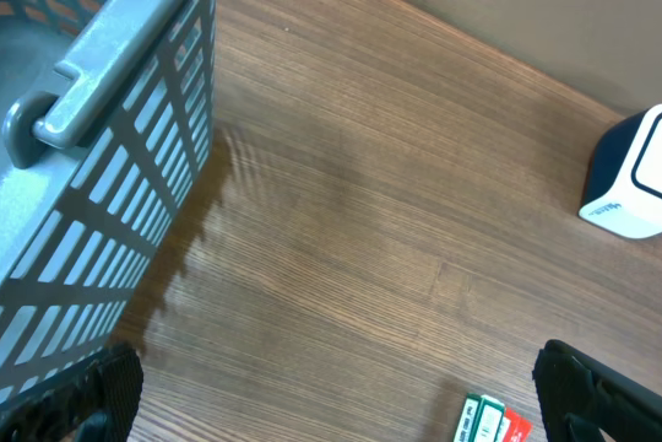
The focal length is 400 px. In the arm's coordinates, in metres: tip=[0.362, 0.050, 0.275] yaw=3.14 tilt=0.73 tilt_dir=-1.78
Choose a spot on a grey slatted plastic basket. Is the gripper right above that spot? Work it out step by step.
Grey slatted plastic basket: at (79, 112)
Spot straight below the gripper: (280, 334)
Gap right in the image ≈ -0.074 m
Gap up in the image ≈ 0.068 m
Image right, in the arm's axes = (cos(yaw), sin(yaw)) = (cos(3.14), sin(3.14)) = (-1.000, 0.002)
Image up, in the arm's axes = (-sin(yaw), cos(yaw)) = (-0.002, -1.000)
Move = gap right * image right + gap up * image up = -0.074 * (-1.000, 0.002) + 0.068 * (-0.002, -1.000) = (0.074, -0.068) m
Goal = tip + move = (0.362, 0.050) + (0.074, -0.068) = (0.436, -0.018) m
Distance to move = sqrt(0.074^2 + (-0.068)^2) = 0.100 m
Lined up (within 0.02 m)? 0.100 >= 0.02, so no
